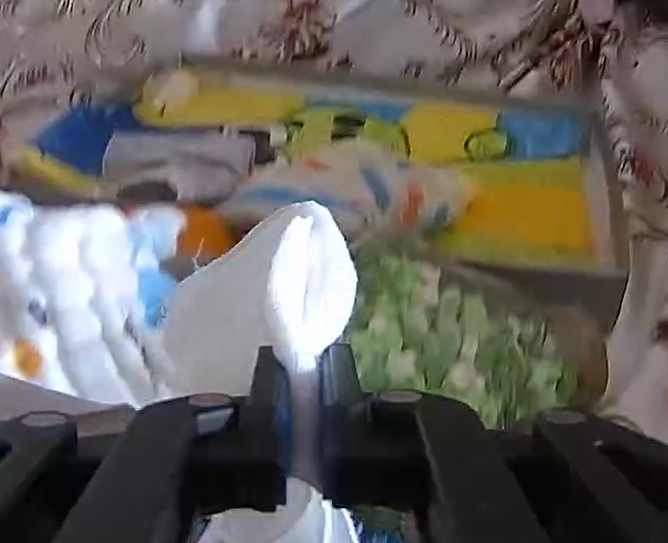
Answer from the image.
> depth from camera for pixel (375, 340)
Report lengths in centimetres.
Maybe 30.7 cm.
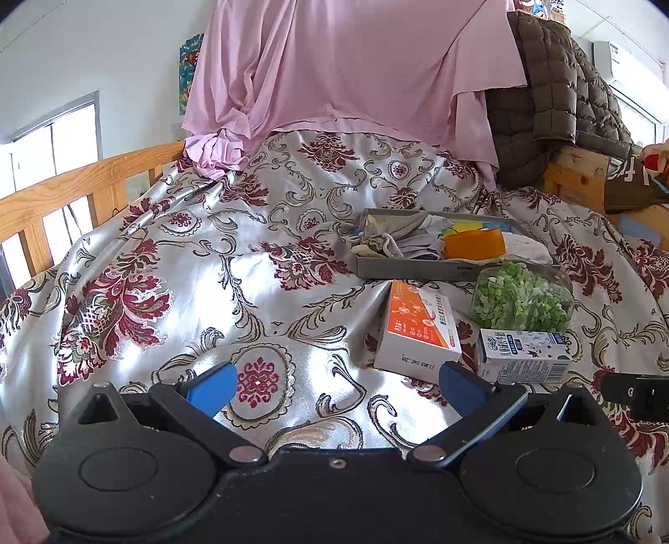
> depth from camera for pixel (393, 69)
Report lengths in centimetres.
Maybe 97.1 cm.
